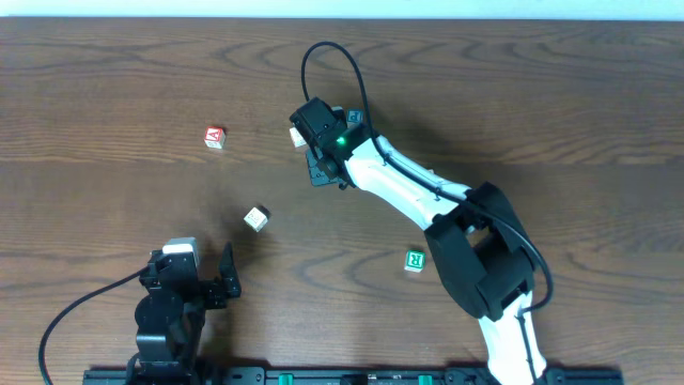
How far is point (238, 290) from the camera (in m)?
0.745
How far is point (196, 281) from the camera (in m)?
0.700
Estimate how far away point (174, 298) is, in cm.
60.4
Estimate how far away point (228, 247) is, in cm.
76.7
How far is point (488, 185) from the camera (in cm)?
51.7
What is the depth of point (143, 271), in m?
0.715
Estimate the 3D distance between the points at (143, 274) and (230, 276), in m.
0.124
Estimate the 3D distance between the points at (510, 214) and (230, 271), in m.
0.412
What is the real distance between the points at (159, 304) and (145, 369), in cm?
9.1
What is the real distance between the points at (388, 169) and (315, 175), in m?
0.263
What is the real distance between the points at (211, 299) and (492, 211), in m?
0.438
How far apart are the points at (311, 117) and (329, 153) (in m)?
0.079
